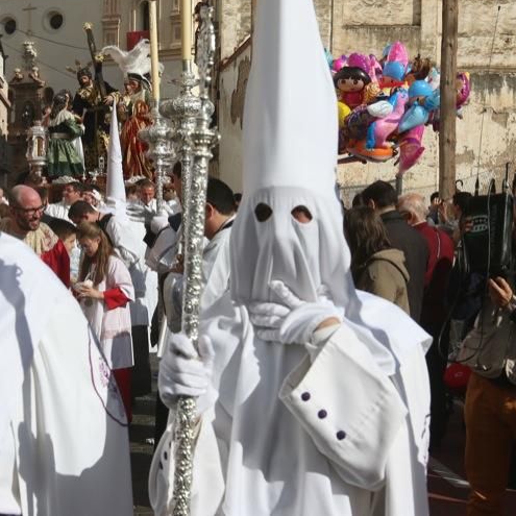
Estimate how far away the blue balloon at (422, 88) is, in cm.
1436.7
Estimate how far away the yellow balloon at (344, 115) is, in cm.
1350.8
